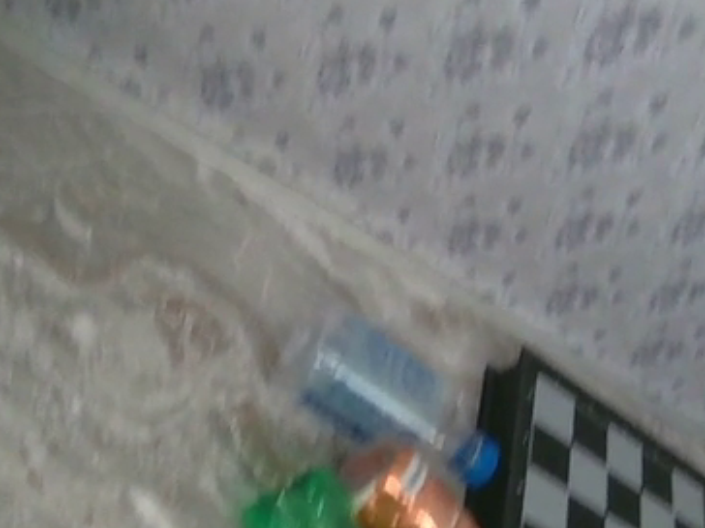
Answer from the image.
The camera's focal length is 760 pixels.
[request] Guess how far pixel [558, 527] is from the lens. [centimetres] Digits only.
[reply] 52
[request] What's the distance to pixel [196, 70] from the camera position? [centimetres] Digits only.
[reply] 54
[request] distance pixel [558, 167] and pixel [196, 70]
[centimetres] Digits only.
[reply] 27
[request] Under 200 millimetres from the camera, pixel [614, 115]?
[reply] No
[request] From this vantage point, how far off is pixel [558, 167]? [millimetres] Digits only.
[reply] 564
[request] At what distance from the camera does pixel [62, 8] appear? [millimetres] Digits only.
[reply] 512
